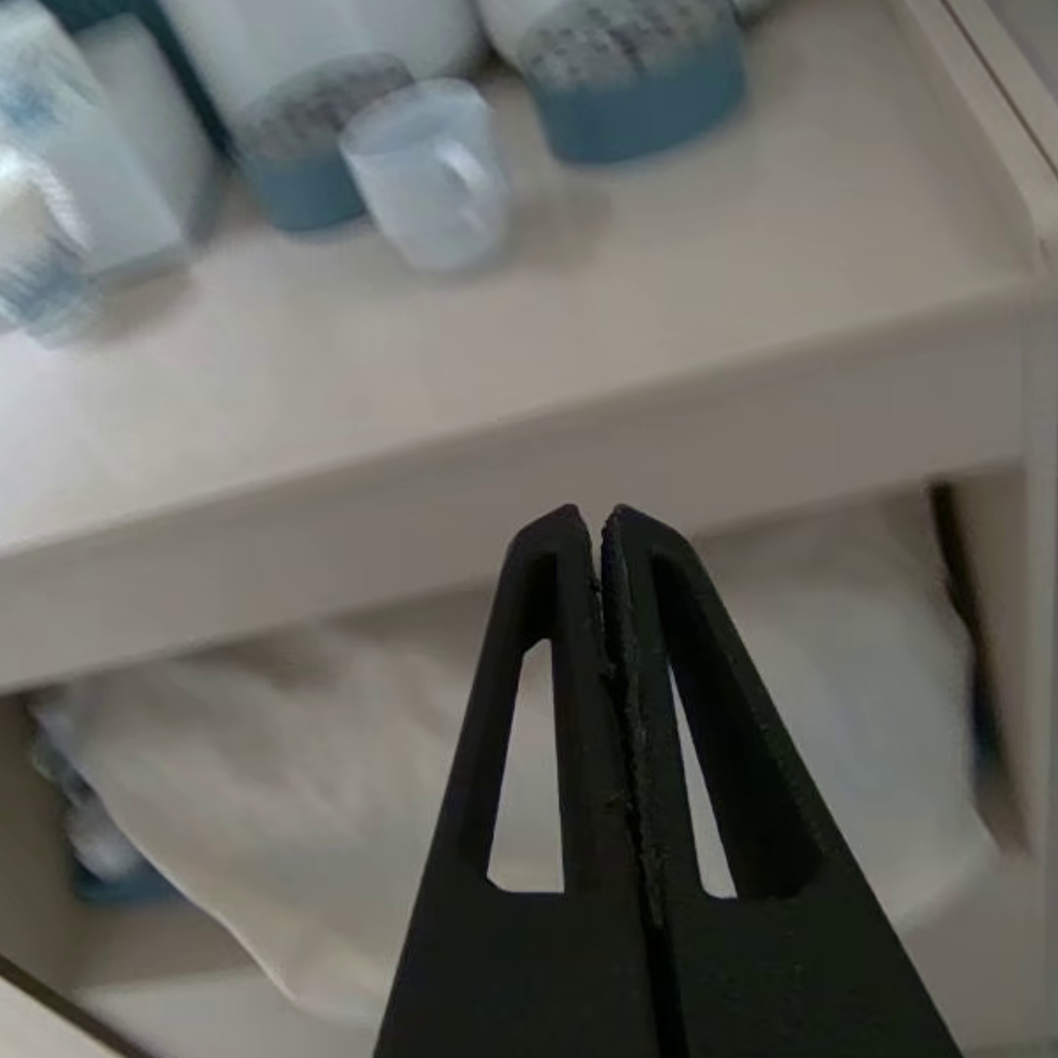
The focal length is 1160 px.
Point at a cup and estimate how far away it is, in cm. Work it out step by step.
Position in the image: (422, 157)
Endpoints: (399, 92), (478, 265)
Span in pixels = √((478 - 399)² + (265 - 92)²) = 190 px
True span ≈ 9.7 cm
Depth = focal length · true span / span in pixels = 1160 · 9.7 / 190 = 59.2 cm
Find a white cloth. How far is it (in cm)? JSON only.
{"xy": [265, 743], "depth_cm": 91.7}
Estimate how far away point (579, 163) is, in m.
0.650
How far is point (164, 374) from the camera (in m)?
0.649
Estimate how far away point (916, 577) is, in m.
0.795
